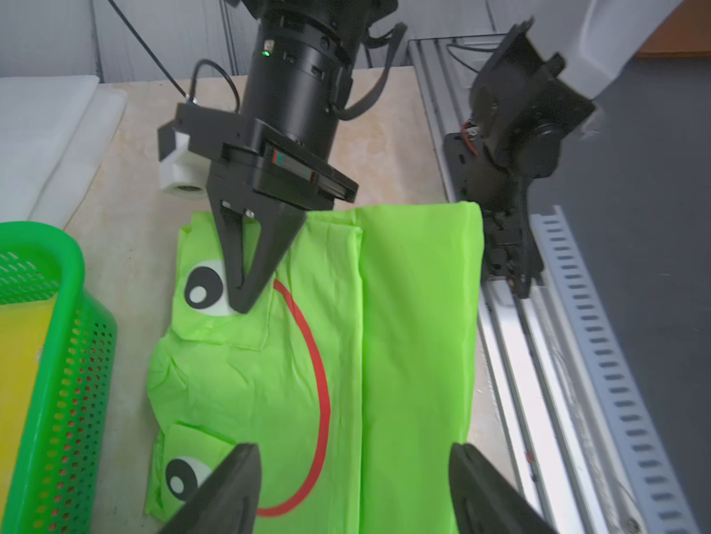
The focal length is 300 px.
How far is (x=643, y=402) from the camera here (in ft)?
0.89

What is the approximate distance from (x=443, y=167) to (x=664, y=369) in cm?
28.8

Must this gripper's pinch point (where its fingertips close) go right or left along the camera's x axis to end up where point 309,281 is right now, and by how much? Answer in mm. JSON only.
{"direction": "left", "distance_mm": 22}

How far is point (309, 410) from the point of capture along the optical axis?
15.9 centimetres

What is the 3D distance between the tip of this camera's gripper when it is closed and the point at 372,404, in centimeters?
6.1

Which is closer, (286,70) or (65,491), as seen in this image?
(286,70)

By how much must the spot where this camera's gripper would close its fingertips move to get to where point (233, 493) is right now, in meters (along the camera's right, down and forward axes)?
(-0.026, -0.002, -0.023)

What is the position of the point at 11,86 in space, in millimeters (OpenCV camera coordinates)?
(-463, -227, 391)

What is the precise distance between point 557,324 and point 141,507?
39.6 cm

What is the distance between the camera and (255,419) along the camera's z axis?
0.554 feet

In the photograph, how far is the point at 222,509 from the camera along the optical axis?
6.5 centimetres

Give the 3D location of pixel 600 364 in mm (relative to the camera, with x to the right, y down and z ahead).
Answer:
(228, 85, 285)

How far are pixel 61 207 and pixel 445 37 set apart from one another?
23.61 inches

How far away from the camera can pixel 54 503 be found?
0.18 m

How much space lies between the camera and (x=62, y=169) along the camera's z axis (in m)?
0.36

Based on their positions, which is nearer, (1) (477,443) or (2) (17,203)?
(1) (477,443)

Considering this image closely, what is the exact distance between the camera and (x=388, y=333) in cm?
15.3

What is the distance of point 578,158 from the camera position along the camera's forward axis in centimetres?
40.0

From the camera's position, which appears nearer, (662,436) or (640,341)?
(662,436)

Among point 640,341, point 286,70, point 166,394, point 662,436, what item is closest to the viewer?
point 286,70

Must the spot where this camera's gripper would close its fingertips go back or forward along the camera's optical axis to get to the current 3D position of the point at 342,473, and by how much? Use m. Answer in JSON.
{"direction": "forward", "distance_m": 0.053}

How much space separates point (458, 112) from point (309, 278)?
1.237 feet

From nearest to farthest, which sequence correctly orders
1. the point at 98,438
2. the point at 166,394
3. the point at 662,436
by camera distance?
the point at 166,394, the point at 98,438, the point at 662,436

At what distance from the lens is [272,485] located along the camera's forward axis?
0.527 feet

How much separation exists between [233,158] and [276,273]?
0.06m

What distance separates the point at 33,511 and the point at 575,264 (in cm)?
47.6

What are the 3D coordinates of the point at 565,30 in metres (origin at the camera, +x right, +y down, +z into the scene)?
(0.140, -0.148, 0.212)
